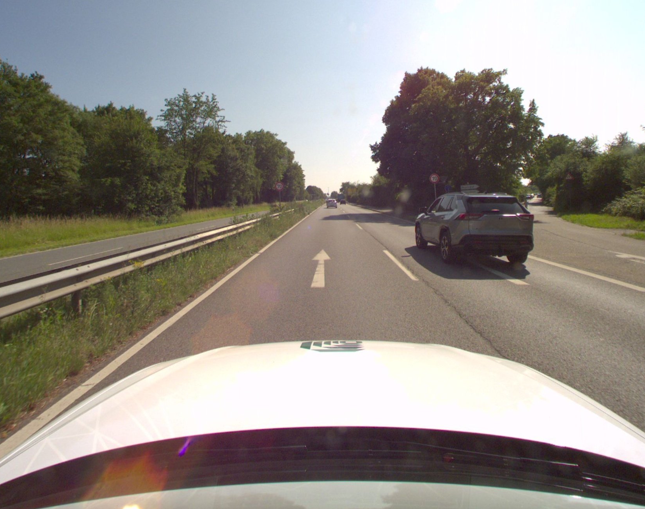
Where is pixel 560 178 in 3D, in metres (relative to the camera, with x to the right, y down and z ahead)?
(28.89, -9.12, 44.74)

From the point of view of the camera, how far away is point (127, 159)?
3128 cm

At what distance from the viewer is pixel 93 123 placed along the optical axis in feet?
130

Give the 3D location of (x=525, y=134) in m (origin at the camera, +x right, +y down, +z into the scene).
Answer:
(15.60, -9.09, 27.94)

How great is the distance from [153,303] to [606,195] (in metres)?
41.7

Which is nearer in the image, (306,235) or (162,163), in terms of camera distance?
(306,235)

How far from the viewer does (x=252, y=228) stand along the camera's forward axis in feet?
43.2

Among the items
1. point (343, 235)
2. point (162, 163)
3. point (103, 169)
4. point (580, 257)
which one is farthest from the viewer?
point (162, 163)

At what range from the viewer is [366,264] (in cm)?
898

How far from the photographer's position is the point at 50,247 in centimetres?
1717

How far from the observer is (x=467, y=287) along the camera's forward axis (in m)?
6.59

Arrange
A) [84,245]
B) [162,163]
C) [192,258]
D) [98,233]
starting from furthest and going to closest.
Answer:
1. [162,163]
2. [98,233]
3. [84,245]
4. [192,258]

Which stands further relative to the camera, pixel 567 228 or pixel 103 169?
pixel 103 169

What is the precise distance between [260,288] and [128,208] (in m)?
25.3

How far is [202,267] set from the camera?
7.27 metres

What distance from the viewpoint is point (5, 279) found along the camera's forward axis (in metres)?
9.43

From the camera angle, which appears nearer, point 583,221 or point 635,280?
point 635,280

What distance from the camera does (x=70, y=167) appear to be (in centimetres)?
3249

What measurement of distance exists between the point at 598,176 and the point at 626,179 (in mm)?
3196

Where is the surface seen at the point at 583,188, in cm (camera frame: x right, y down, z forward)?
(2624, -652, 3719)

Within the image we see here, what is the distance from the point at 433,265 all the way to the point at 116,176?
28.0 meters

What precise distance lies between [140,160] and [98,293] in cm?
2659

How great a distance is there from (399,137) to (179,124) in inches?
966
